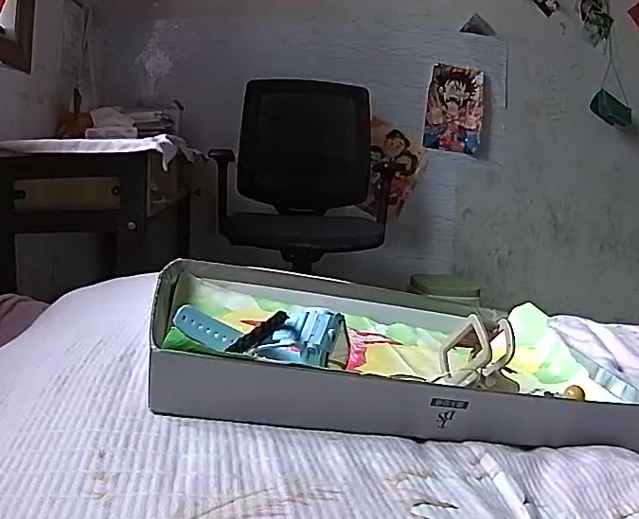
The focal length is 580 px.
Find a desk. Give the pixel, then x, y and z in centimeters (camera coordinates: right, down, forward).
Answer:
(80, 198), at (-47.9, -13.8, 111.5)

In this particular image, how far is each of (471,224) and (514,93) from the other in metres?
0.62

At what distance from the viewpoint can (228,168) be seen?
75.11 inches

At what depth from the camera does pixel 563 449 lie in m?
0.33

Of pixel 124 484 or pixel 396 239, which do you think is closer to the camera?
pixel 124 484

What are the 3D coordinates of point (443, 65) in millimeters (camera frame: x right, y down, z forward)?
(517, -822, 2313)

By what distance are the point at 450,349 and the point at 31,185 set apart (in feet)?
3.25

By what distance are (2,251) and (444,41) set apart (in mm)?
1908

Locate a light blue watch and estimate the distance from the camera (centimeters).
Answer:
(289,335), 32.7 centimeters

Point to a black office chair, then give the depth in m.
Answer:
(303, 179), 2.052 m

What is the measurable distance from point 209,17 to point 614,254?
2.06 meters

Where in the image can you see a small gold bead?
(575, 393)

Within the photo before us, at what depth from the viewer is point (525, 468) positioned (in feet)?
0.99

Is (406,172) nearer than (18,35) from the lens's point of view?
No

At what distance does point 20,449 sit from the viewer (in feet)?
0.77

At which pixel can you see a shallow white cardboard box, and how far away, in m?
[383,410], 0.310 m

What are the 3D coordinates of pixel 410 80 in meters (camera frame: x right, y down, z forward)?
(0.375, -0.744, 2.310)

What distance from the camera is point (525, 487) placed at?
0.28 metres

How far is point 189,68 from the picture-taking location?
2.18m

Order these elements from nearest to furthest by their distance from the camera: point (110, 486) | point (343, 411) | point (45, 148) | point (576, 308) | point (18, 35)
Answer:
point (110, 486)
point (343, 411)
point (45, 148)
point (18, 35)
point (576, 308)

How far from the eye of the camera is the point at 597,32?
234.9 centimetres

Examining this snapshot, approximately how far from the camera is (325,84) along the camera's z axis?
2.08 meters
